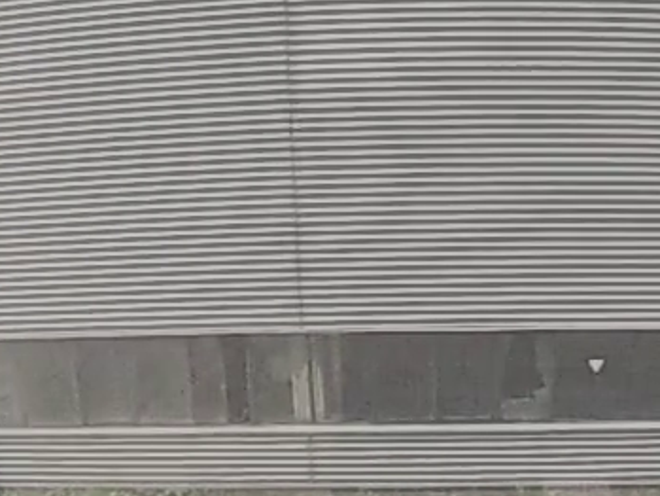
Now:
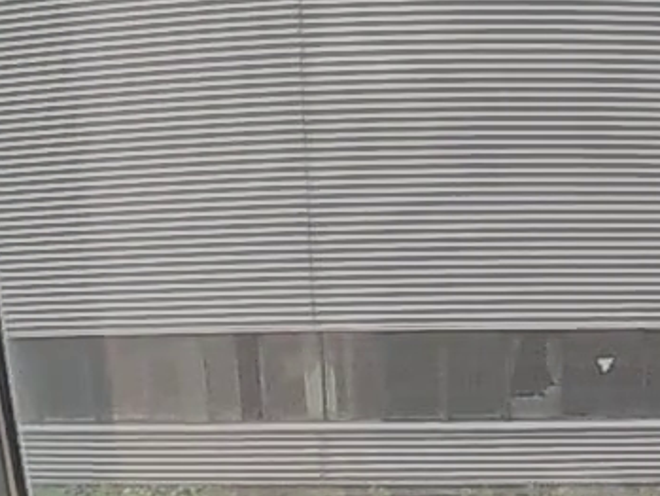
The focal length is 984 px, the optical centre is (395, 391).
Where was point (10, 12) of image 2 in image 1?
out of view
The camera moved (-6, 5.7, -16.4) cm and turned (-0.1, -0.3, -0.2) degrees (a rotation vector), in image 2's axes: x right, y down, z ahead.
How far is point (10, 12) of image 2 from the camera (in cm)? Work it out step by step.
Match in image 1: out of view, so can't triangulate
Estimated depth ≈ 95.3 cm
